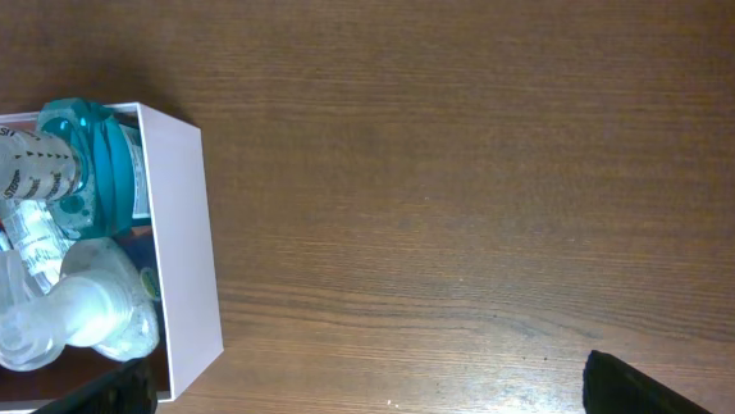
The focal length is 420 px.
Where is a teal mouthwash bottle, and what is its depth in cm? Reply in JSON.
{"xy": [68, 164], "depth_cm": 19.6}
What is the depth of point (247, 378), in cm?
35.9
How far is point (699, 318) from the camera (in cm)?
34.0
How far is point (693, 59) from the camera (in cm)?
32.7
